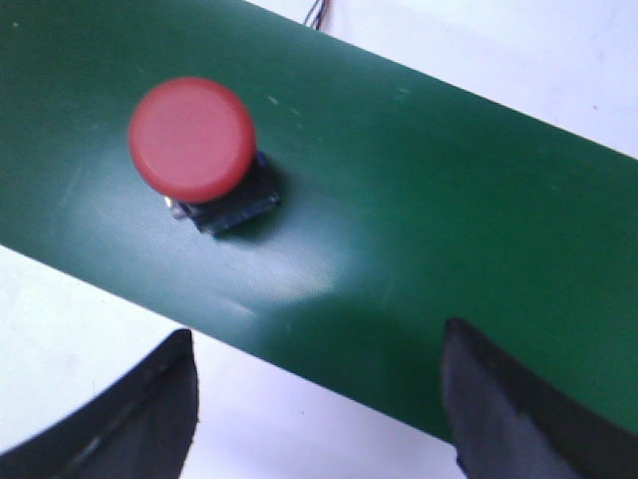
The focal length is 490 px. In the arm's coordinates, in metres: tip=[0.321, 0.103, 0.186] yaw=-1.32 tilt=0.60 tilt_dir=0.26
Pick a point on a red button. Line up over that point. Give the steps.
Red button: at (191, 130)
Spot straight below the gripper: (325, 355)
Error right in the image ≈ -0.037 m
Error up in the image ≈ 0.067 m
Image right, in the arm's axes = (cos(yaw), sin(yaw)) = (cos(-1.32), sin(-1.32)) = (0.248, -0.969)
Image up, in the arm's axes = (-sin(yaw), cos(yaw)) = (0.969, 0.248)
Move = error right × image right + error up × image up = -0.037 × (0.248, -0.969) + 0.067 × (0.969, 0.248) = (0.056, 0.052) m
Goal = tip + move = (0.321, 0.103) + (0.056, 0.052) = (0.377, 0.155) m
Distance to move = √(0.056² + 0.052²) = 0.076 m
Lined up before moving (within 0.02 m)? 0.076 ≥ 0.02, so no
